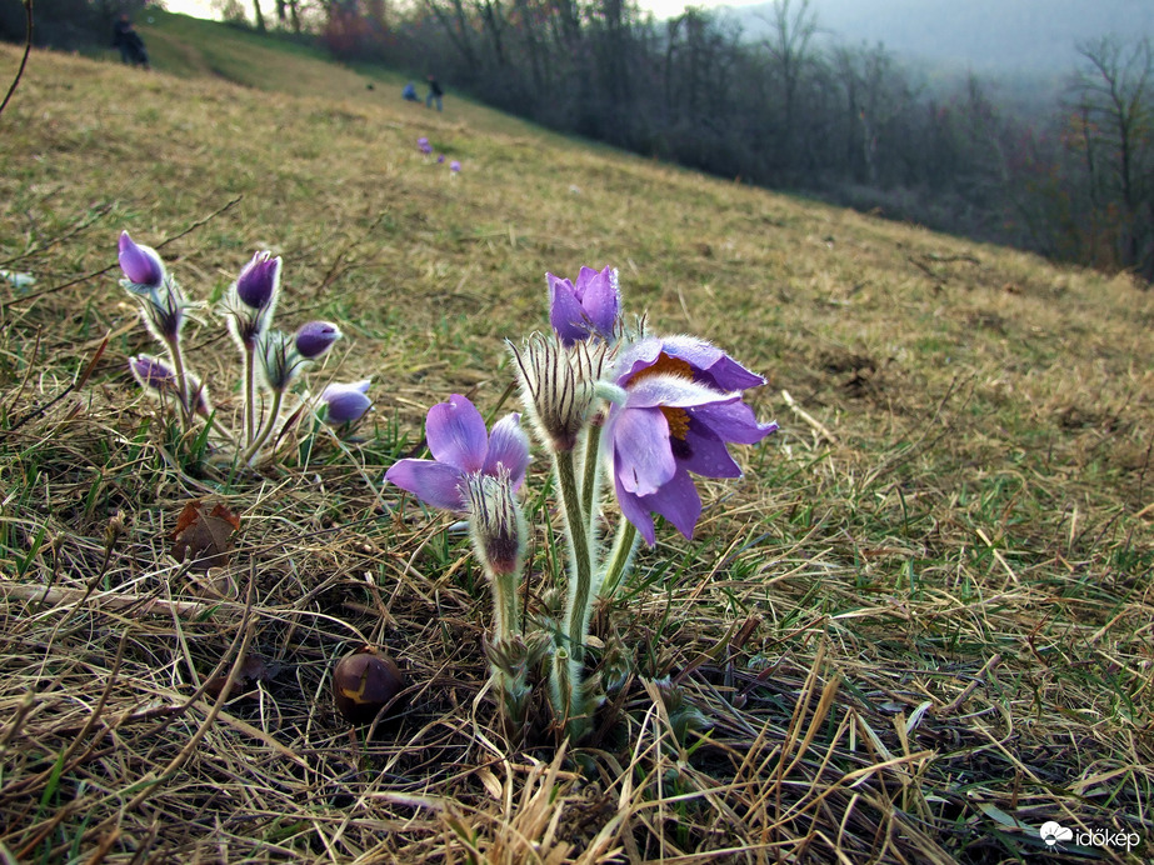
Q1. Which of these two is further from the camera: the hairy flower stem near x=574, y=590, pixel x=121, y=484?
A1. pixel x=121, y=484

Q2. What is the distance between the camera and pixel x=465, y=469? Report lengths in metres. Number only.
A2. 0.268

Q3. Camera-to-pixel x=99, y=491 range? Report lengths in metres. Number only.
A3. 0.345

